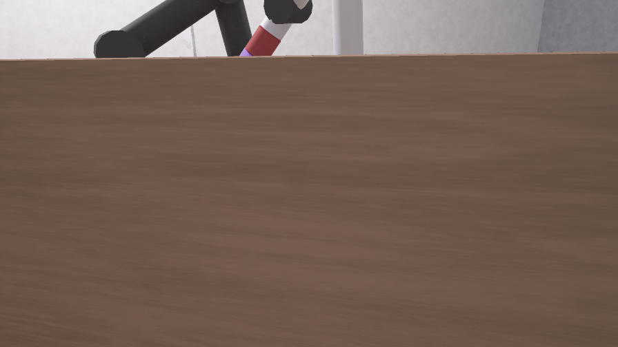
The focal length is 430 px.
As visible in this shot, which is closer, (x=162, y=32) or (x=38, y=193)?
(x=38, y=193)

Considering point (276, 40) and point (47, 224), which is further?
point (276, 40)

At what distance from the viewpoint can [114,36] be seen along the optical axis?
3.177 feet

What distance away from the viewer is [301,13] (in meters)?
0.940

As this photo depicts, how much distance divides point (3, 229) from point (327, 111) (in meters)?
0.456

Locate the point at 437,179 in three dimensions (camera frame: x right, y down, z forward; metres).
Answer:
(0.116, 0.005, 0.384)

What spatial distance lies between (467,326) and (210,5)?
98.4 cm

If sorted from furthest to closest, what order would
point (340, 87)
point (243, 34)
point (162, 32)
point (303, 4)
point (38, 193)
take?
point (243, 34) > point (162, 32) > point (303, 4) > point (38, 193) > point (340, 87)

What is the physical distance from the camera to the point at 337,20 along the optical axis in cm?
79.9

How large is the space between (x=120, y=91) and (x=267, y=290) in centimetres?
26.3

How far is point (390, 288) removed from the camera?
0.434 metres

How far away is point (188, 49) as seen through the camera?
2.367 m

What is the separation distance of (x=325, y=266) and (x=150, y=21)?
0.844 metres

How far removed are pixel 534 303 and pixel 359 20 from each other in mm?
583

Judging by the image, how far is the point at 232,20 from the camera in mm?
1140

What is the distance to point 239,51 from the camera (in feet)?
3.849

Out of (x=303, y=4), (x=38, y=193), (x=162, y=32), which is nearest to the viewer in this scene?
(x=38, y=193)

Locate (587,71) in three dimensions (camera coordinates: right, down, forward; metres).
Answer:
(0.214, -0.079, 0.327)

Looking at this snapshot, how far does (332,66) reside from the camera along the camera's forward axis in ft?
1.227

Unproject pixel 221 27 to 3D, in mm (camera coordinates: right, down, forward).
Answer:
(-237, -399, 1159)

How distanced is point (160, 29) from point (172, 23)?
1.43 inches

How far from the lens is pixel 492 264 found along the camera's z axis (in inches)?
15.68

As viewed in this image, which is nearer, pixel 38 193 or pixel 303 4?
pixel 38 193
